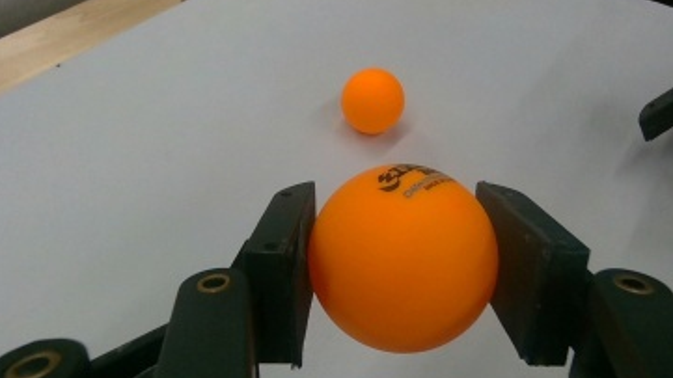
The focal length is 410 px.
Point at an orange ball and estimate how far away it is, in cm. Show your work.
Location: (371, 97)
Endpoints: (349, 123), (394, 79)
Apparent span = √((394 − 349)² + (123 − 79)²) = 63 px
Physical span ≈ 3.8 cm
Distance from the camera = focal length × physical span ÷ apparent span = 410 × 3.8 ÷ 63 = 24.7 cm
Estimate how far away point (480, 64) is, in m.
0.32
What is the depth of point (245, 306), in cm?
6.6
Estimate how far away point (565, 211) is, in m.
0.24
